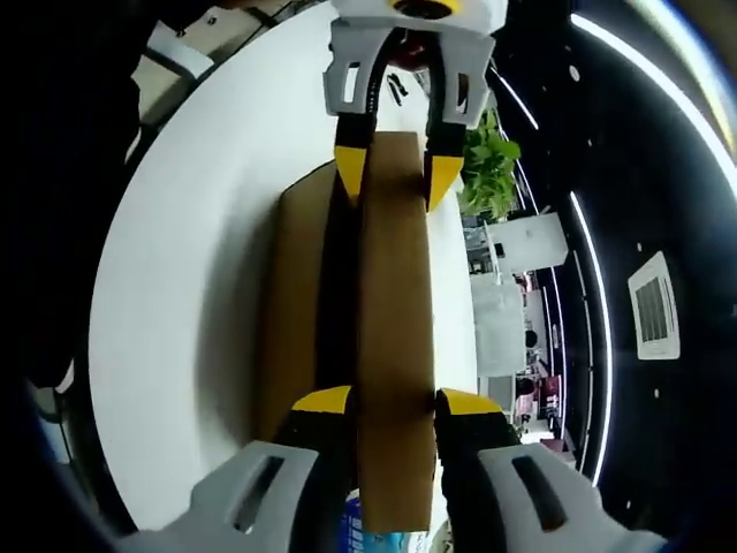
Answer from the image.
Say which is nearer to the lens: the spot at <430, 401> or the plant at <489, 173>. spot at <430, 401>
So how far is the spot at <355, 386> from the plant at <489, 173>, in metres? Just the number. 0.707
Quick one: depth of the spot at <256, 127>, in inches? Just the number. 8.6
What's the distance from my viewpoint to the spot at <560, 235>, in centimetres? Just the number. 447.4
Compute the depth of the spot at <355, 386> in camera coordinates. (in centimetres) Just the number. 11.7
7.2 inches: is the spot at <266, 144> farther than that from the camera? Yes.
